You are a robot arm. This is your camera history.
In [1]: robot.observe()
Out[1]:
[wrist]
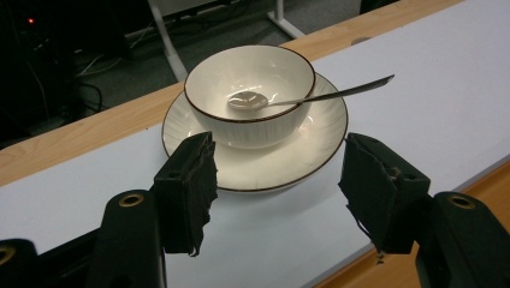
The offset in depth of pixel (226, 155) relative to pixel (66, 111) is -41.7 inches.
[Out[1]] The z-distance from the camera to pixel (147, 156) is 11.0 inches.
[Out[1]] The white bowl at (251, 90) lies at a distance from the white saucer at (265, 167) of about 3.4 inches.
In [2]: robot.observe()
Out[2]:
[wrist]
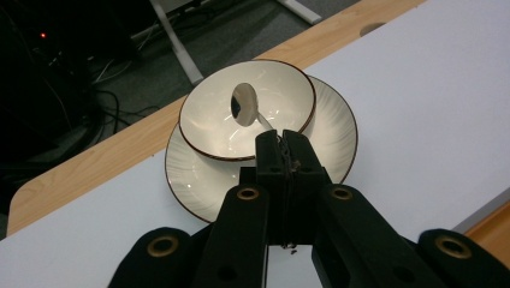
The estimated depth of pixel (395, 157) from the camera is 9.3 inches.
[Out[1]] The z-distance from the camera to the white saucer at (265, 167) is 9.6 inches.
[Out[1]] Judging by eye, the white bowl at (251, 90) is 10.8 inches from the camera.
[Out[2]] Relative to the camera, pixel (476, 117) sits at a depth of 9.4 inches.
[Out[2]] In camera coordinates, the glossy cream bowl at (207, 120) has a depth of 9.6 inches.
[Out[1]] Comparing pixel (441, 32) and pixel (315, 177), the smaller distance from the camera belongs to pixel (315, 177).
